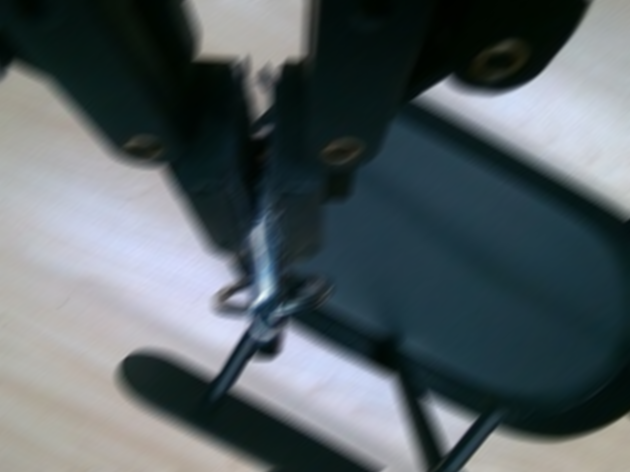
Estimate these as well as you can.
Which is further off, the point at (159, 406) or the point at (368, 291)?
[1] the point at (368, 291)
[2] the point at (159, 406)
1

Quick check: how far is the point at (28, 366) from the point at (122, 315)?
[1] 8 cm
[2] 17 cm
1

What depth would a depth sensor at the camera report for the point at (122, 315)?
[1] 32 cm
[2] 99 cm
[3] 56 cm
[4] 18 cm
1

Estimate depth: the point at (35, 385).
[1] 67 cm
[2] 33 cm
2

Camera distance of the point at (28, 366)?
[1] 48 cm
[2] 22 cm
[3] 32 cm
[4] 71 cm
3

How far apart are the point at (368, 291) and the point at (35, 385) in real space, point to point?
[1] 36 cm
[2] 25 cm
2

